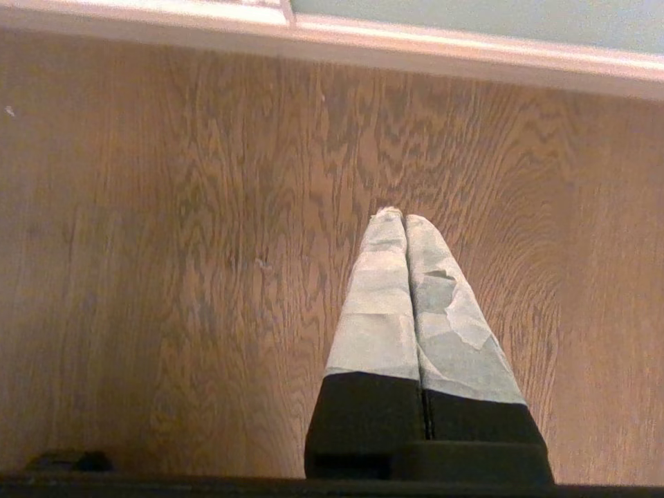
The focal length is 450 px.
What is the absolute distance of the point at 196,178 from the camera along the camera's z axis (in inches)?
23.62

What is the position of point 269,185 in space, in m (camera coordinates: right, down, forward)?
(-0.082, -0.084, 0.596)

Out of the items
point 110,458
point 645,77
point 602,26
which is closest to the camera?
point 602,26

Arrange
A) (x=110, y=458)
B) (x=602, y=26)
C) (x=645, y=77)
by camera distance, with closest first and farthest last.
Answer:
(x=602, y=26), (x=645, y=77), (x=110, y=458)

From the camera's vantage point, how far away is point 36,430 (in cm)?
60.9

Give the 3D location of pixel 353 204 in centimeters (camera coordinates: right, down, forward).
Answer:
(3.0, -5.9, 59.1)

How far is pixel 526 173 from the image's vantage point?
1.907ft

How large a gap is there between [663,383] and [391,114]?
1.729 feet

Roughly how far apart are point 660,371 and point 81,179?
82.7 centimetres

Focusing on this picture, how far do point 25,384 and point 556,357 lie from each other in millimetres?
714

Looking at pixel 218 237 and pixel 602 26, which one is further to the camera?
pixel 218 237

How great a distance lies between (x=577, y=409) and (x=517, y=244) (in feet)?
0.794

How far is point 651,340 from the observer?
0.577m

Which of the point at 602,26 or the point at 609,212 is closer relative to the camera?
the point at 602,26

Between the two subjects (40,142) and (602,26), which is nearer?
(602,26)

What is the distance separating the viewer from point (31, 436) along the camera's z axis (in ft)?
1.999

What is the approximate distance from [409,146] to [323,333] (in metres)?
0.275

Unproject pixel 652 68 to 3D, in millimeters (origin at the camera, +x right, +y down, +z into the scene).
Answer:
(375, -211, 491)

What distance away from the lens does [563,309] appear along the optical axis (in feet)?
1.908

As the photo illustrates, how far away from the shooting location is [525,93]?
22.77 inches

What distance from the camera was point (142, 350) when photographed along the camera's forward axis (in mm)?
603

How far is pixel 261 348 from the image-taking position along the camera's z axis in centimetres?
59.7

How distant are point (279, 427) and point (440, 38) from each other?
52.8 centimetres
